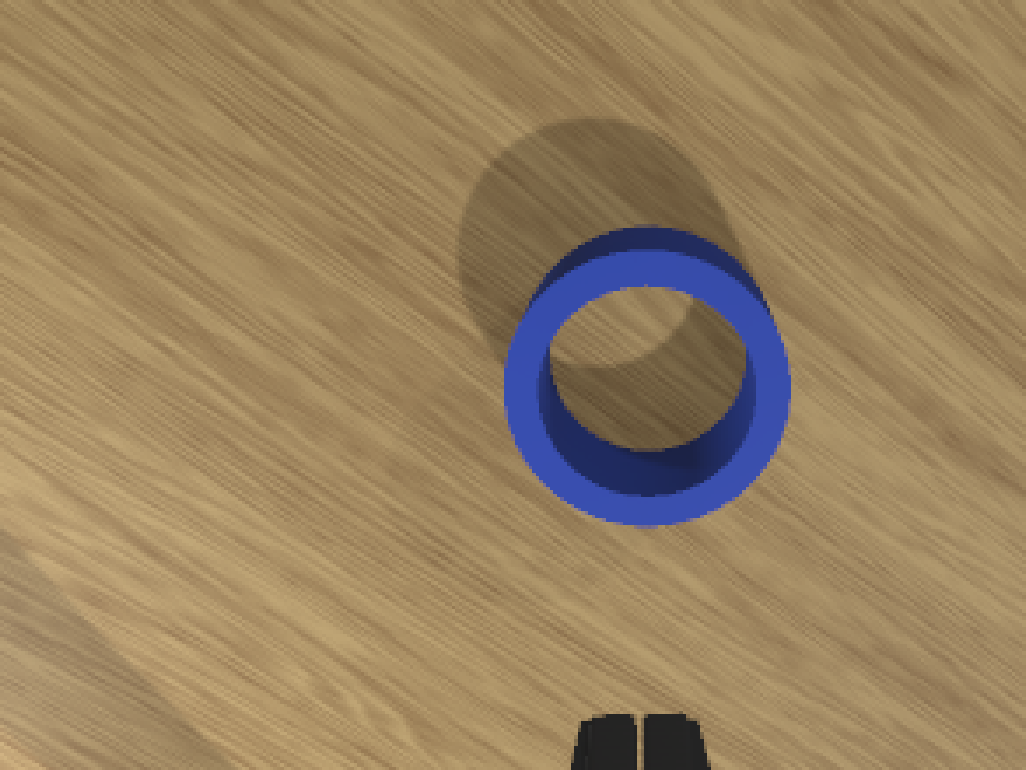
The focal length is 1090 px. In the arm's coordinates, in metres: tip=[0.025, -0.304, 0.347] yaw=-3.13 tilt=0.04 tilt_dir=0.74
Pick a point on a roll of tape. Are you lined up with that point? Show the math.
Roll of tape: at (639, 470)
Where the gripper would land: (649, 364)
Error right in the image ≈ -0.004 m
Error up in the image ≈ -0.035 m
Image right, in the arm's axes = (cos(yaw), sin(yaw)) = (cos(-3.13), sin(-3.13)) = (-1.000, -0.012)
Image up, in the arm's axes = (-sin(yaw), cos(yaw)) = (0.012, -1.000)
Move = error right × image right + error up × image up = -0.004 × (-1.000, -0.012) + (-0.035) × (0.012, -1.000) = (0.004, 0.035) m
Goal = tip + move = (0.025, -0.304) + (0.004, 0.035) = (0.029, -0.269) m
Distance to move = √(0.004² + 0.035²) = 0.035 m
Lined up (within 0.02 m)? 0.035 ≥ 0.02, so no
